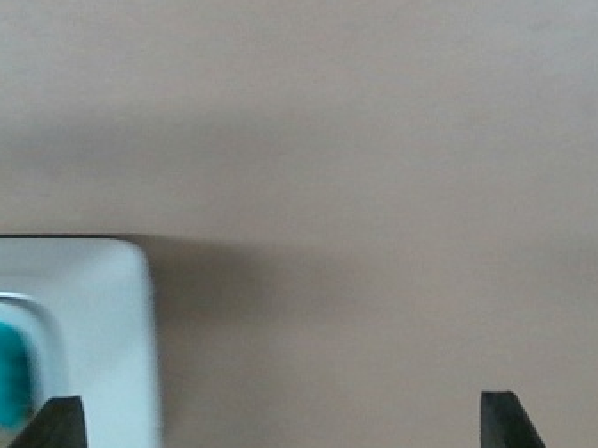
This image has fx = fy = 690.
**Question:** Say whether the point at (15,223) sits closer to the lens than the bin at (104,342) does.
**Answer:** no

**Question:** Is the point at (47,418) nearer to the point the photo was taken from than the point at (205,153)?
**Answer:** yes

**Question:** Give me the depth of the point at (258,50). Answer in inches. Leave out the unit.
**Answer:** 13.8

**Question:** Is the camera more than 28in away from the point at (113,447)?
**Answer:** no

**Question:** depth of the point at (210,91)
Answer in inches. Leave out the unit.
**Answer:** 14.1

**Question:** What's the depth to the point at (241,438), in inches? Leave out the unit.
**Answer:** 15.7

